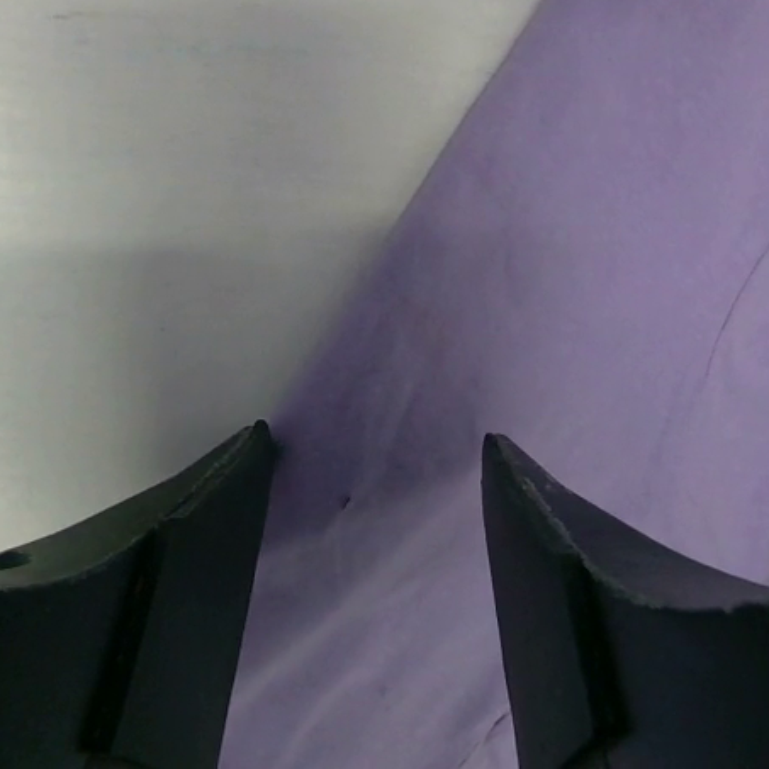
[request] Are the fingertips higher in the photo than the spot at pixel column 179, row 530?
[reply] yes
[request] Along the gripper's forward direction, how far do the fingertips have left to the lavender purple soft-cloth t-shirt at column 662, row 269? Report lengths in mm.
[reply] 65 millimeters
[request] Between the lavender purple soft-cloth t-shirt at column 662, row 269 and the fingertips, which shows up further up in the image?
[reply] the lavender purple soft-cloth t-shirt at column 662, row 269
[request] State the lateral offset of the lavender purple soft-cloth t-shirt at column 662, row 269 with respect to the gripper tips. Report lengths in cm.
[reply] right by 8.1 centimeters
